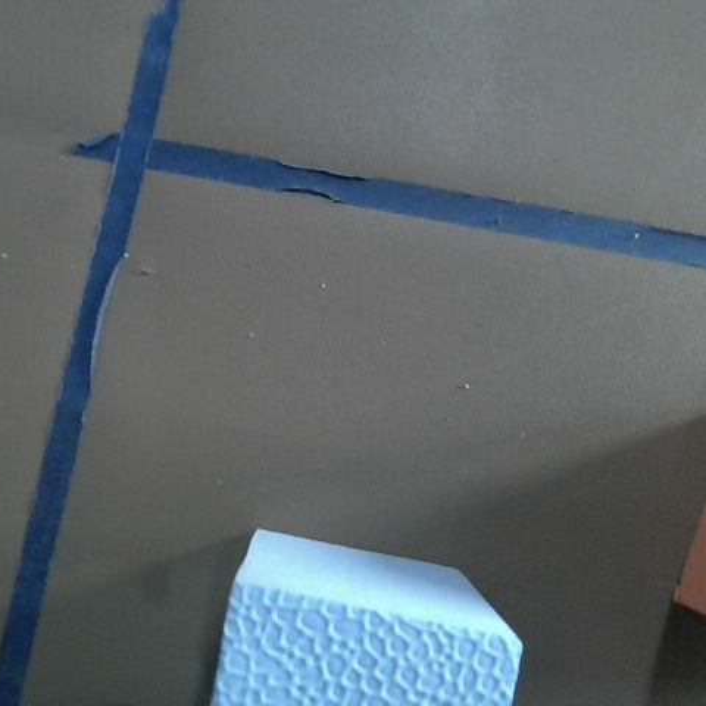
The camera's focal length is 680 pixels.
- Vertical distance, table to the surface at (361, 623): 62 millimetres
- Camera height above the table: 202 millimetres
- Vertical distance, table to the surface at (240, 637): 62 millimetres
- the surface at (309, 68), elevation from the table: 0 millimetres
